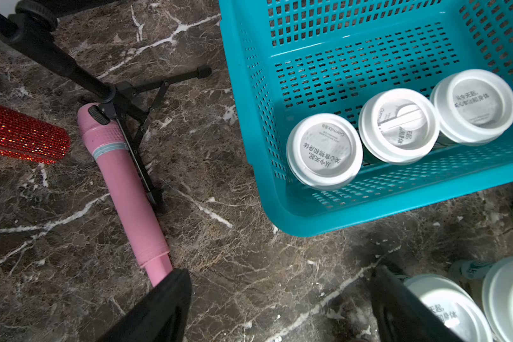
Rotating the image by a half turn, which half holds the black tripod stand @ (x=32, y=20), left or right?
right
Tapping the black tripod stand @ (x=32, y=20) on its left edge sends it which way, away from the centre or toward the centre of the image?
toward the centre
